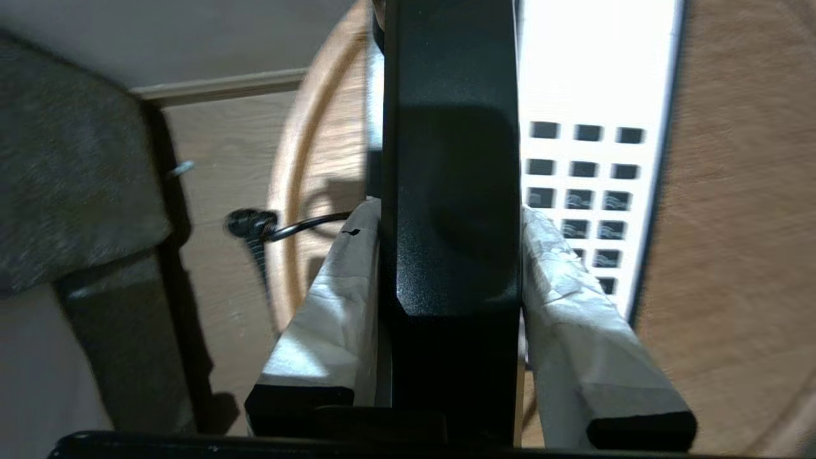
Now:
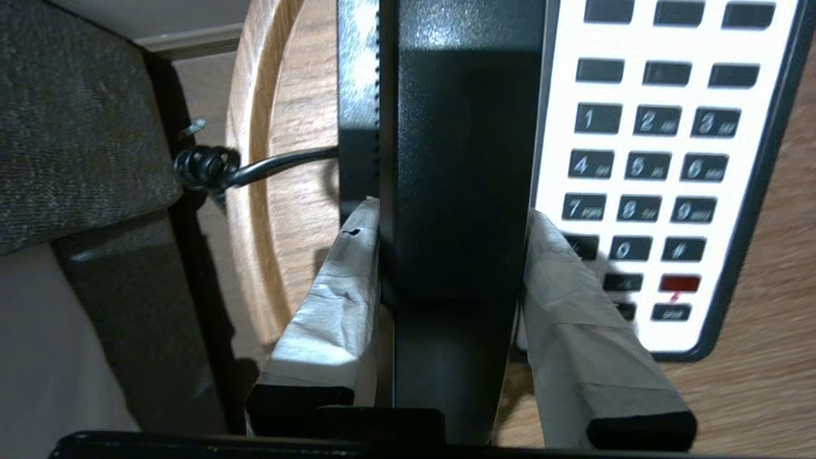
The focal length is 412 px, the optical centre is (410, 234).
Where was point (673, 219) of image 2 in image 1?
[594, 265]
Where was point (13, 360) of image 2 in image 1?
[18, 393]
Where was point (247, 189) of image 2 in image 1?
[283, 241]
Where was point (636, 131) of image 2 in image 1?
[565, 206]
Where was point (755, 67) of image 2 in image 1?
[637, 166]
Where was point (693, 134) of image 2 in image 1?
[602, 208]
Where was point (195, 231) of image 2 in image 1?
[178, 267]
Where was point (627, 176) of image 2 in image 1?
[560, 235]
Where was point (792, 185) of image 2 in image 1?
[680, 237]
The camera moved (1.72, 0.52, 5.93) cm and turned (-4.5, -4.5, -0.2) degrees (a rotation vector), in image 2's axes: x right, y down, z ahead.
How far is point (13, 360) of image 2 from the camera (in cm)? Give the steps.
Same point in image 1: (18, 393)
Lens distortion: small
Corrected for the turn = (18, 393) rotated by (4.5, 4.5, 0.2) degrees = (84, 347)
Parallax in x = 84 - 13 = 71 px
Pixels from centre = 84 - 410 = -326 px
Depth = (focal length × move right - pixels from centre × move ahead) / parallax = (412 × 1.72 - (-326) × 5.93) / 71 = (708.64 - (-1933.18)) / 71 = 2641.82 / 71 = 37.2 cm
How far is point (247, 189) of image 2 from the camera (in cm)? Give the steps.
Same point in image 1: (283, 241)
Lens distortion: small
Corrected for the turn = (283, 241) rotated by (4.5, 4.5, 0.2) degrees = (318, 208)
Parallax in x = 318 - 247 = 71 px
Pixels from centre = 318 - 410 = -92 px
Depth = (focal length × move right - pixels from centre × move ahead) / parallax = (412 × 1.72 - (-92) × 5.93) / 71 = (708.64 - (-545.56)) / 71 = 1254.2 / 71 = 17.7 cm
